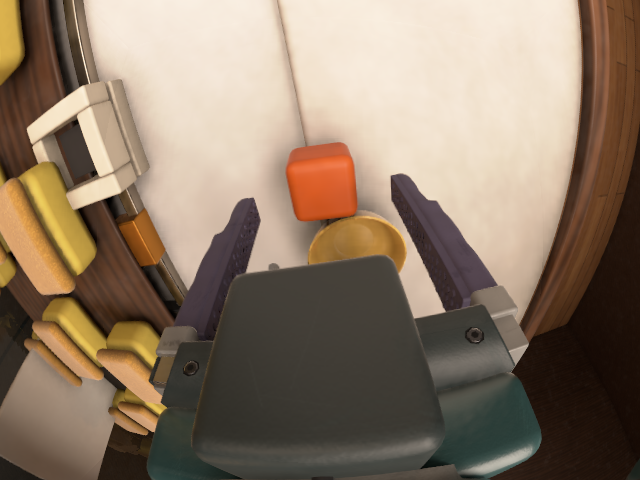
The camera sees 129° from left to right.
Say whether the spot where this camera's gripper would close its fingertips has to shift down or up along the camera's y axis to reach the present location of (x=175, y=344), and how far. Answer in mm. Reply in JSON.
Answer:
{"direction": "down", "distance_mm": 57}

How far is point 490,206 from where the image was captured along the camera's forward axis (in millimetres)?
264

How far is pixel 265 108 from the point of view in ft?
0.74

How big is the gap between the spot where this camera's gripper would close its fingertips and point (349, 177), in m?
0.04

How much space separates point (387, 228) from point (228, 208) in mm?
159

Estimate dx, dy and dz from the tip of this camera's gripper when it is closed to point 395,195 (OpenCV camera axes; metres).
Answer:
(0.040, 0.000, -0.013)

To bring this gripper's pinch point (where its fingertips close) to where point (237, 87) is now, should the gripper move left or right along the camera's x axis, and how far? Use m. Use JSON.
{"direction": "left", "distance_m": 0.073}

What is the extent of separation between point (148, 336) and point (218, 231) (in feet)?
0.55

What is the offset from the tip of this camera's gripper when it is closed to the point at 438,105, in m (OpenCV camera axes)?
(0.099, -0.090, 0.042)

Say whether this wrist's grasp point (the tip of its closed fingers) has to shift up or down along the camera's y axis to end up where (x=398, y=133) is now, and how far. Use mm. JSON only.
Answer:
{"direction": "up", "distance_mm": 66}

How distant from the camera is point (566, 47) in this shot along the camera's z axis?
0.16m

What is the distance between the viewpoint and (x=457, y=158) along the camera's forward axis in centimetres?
23.6

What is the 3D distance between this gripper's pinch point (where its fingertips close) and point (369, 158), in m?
0.09

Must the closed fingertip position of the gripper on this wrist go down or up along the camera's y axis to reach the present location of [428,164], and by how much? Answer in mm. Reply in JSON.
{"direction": "up", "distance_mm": 44}

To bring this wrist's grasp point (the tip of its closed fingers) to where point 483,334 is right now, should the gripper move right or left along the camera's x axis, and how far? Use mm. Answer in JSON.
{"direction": "right", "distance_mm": 35}

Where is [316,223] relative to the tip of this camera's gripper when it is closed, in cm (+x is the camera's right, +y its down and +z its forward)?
(-0.6, 0.8, 12.4)

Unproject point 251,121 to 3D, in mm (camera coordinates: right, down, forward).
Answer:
(-60, -105, 231)

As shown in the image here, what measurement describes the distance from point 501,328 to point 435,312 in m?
0.32

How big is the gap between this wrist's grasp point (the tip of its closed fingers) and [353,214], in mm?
55

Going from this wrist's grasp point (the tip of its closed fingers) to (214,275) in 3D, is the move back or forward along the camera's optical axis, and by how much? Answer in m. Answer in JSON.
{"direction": "back", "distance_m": 0.060}
